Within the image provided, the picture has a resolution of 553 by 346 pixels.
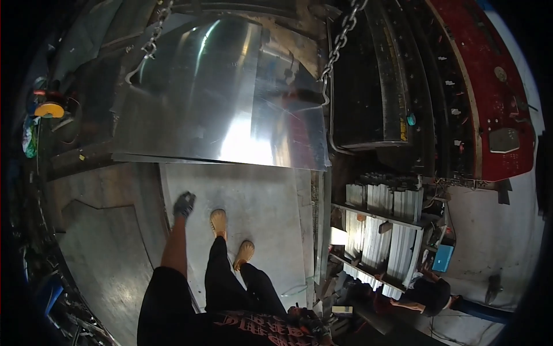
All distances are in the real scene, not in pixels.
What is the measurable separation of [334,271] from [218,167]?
176.5cm

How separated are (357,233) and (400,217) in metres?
0.535

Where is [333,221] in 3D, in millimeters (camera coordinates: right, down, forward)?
(547, 463, 1695)

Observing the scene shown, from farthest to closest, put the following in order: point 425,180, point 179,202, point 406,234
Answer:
point 425,180 > point 406,234 > point 179,202

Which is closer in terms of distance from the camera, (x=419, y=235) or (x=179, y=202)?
(x=179, y=202)

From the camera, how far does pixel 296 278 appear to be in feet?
5.002

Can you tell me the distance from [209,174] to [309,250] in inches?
45.54

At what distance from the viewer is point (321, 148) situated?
107.4cm

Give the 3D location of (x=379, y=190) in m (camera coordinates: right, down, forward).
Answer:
(0.778, 0.117, 1.215)

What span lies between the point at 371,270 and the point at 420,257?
89.0cm

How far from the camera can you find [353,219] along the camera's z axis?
5.088 feet

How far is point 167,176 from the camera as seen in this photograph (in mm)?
1076

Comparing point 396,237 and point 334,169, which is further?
point 334,169

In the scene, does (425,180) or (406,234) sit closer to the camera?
(406,234)

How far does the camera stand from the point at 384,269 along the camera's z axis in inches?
44.48

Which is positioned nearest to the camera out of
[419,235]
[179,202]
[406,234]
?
[179,202]

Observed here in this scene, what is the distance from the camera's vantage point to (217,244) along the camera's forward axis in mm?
1048

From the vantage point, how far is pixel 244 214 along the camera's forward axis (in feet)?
4.293

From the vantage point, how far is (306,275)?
1.622 meters

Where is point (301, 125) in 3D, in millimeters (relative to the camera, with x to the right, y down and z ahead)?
(141, -313, 1066)

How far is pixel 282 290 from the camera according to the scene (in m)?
1.497

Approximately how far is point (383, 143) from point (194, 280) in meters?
1.825

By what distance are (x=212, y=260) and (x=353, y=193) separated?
1286 mm
